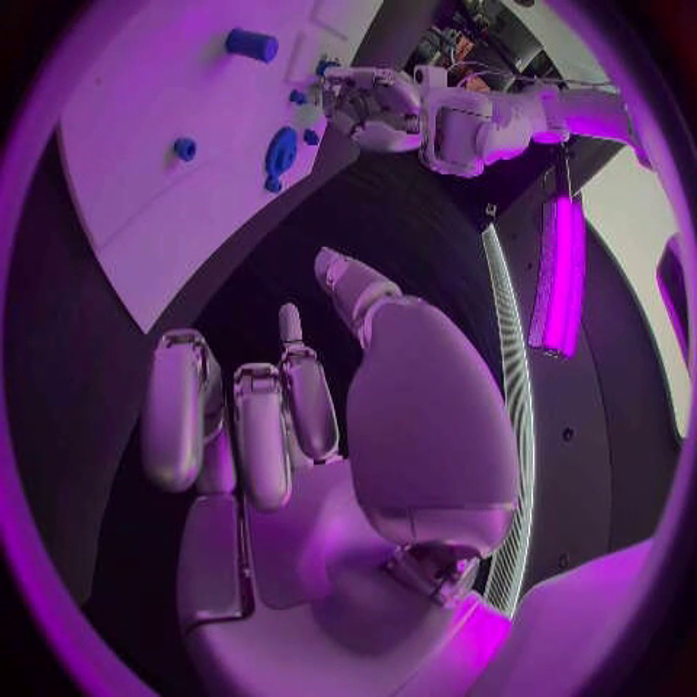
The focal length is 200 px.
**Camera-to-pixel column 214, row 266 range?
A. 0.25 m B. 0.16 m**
A

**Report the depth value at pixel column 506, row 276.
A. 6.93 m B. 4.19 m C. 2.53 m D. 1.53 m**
D

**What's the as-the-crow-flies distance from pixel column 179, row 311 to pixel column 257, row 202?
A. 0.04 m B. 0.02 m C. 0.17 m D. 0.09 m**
C

